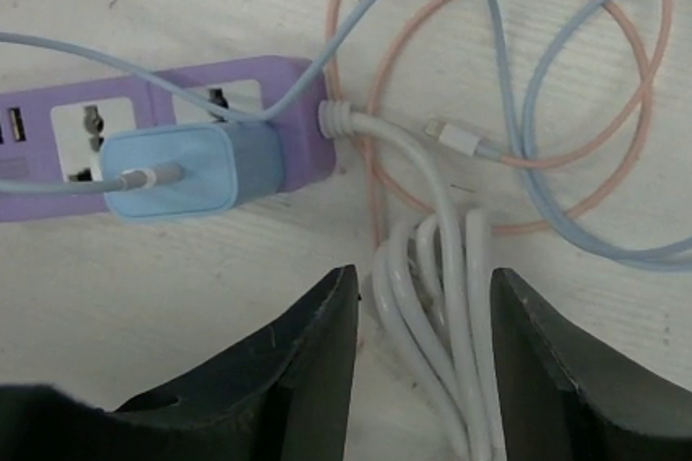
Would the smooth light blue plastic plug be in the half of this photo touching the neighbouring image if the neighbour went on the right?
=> no
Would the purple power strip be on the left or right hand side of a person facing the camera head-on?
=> right
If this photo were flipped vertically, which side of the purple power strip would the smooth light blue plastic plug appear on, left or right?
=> right
